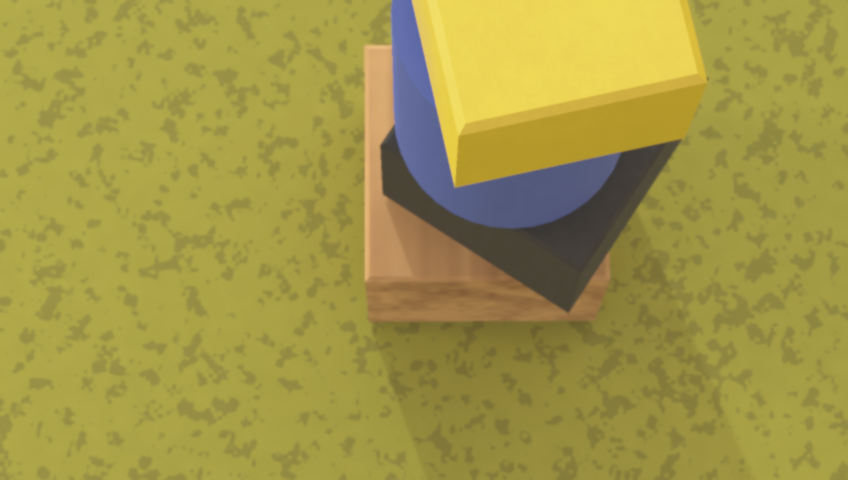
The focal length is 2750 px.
Of the pair the spot at 477,234 and the spot at 461,80, the one farther out is the spot at 477,234.
In camera coordinates, the spot at 238,474 has a depth of 569 mm.
From where the picture was taken, the spot at 392,138 is about 491 mm away.
The depth of the spot at 27,198 is 581 mm.
The camera depth at the spot at 77,130 is 584 mm.
The camera sees the spot at 19,128 at a depth of 584 mm.
The direct distance between the spot at 238,474 and the spot at 27,198 works out to 74 mm.
The distance separating the spot at 77,130 and the spot at 461,80 is roughly 211 mm.
